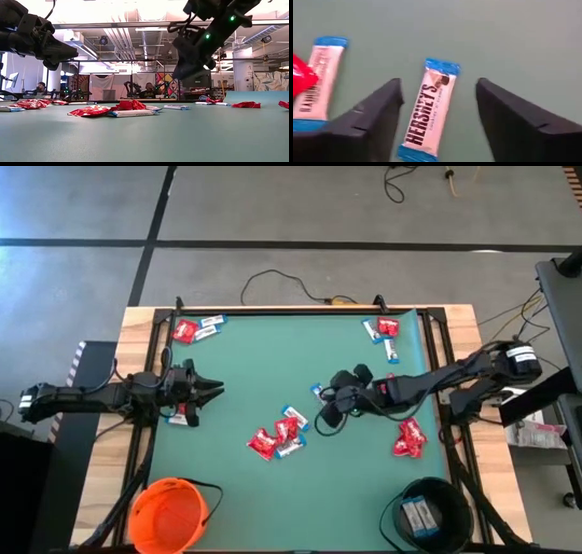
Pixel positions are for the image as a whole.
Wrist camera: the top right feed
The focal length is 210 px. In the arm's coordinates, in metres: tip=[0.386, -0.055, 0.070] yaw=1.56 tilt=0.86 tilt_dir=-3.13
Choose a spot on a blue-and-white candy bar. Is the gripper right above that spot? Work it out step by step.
Blue-and-white candy bar: at (427, 107)
Spot straight below the gripper: (437, 119)
Gap right in the picture ≈ -0.009 m
Gap up in the picture ≈ 0.011 m
Picture right, in the arm's axes = (cos(yaw), sin(yaw)) = (cos(1.56), sin(1.56)) = (0.011, 1.000)
Picture up, in the arm's axes = (-sin(yaw), cos(yaw)) = (-1.000, 0.011)
Move = gap right × picture right + gap up × picture up = -0.009 × (0.011, 1.000) + 0.011 × (-1.000, 0.011) = (-0.011, -0.009) m
New position = tip + move = (0.386, -0.055) + (-0.011, -0.009) = (0.375, -0.064) m
Length of the move = √((-0.011)² + (-0.009)²) = 0.014 m
Lined up (within 0.02 m)? 0.014 < 0.02, so yes
